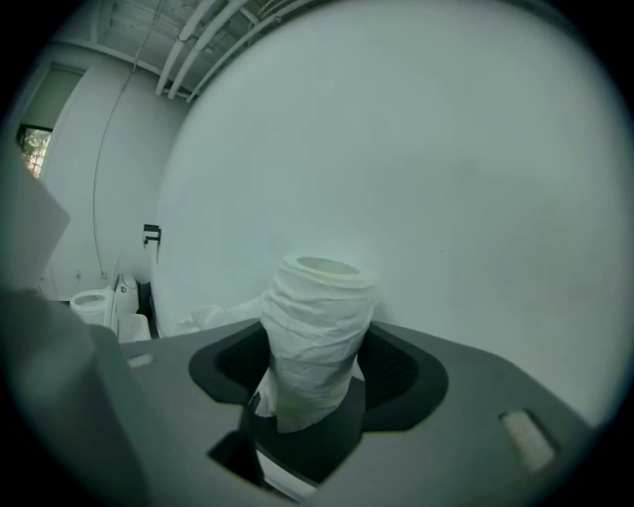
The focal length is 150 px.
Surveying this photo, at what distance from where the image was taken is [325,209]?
0.157 m

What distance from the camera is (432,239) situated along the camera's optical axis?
0.119m

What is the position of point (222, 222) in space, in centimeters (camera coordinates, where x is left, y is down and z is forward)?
(15.9, -4.6, 22.4)

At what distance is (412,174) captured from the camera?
0.125 meters

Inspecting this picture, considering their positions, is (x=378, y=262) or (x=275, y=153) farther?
(x=275, y=153)

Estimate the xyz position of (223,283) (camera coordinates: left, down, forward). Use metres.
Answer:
(0.154, 0.056, 0.219)

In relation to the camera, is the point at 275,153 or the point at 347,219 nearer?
the point at 347,219

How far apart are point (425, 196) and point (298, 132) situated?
17.6 cm

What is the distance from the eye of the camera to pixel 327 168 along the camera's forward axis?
15.7cm

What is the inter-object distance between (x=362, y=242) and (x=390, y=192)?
0.057 metres

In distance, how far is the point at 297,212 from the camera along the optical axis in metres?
0.168

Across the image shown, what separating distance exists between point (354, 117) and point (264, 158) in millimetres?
136

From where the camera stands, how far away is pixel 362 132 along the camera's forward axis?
0.470 feet

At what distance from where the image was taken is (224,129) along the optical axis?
0.252m

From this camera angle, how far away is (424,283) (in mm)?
120

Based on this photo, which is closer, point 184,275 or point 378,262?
point 378,262

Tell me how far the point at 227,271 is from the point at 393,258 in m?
0.233

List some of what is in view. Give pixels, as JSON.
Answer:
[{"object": "roll", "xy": [318, 331]}]
